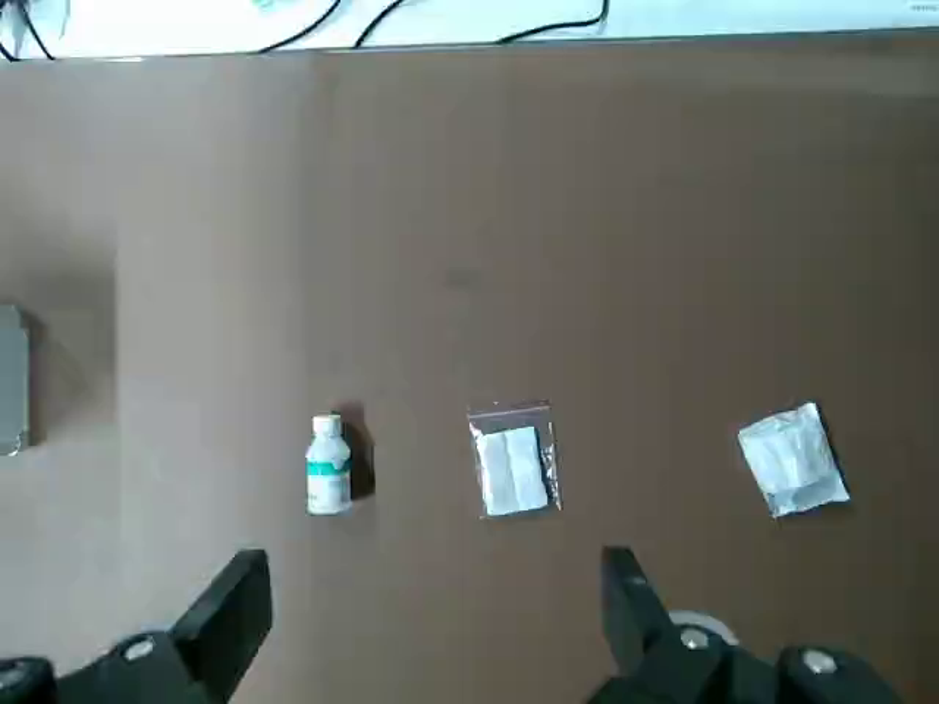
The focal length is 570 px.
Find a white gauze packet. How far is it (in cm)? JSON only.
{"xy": [787, 451], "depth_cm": 61.1}
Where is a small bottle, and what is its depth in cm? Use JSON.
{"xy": [327, 453], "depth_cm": 58.6}
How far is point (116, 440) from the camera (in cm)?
62.9
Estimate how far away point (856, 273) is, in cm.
62.1
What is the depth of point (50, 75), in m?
0.631
